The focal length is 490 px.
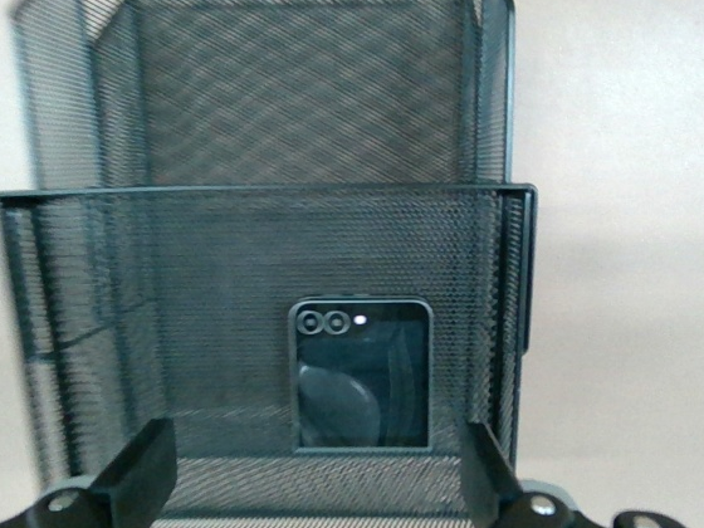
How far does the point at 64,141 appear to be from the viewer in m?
0.269

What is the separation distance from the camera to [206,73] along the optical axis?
0.355 meters

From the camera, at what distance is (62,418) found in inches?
10.46

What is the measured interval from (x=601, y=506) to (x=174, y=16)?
528 mm

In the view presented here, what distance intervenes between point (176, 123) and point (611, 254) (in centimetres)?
35.0

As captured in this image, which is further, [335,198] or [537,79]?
[537,79]

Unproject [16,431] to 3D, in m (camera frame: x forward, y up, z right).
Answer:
(0.417, -0.144, -0.287)

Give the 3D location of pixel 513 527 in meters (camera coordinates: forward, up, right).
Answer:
(0.099, -0.054, 0.033)

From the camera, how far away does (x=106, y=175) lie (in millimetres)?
314

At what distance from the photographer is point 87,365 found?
291 millimetres

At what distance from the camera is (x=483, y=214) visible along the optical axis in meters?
0.275

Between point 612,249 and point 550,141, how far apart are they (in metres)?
0.100

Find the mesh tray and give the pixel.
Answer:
[265, 195]

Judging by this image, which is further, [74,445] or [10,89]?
[10,89]

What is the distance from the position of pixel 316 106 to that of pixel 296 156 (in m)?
0.040

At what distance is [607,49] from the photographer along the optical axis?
351mm

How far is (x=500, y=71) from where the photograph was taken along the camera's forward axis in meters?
0.245

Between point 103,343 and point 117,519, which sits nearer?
point 117,519
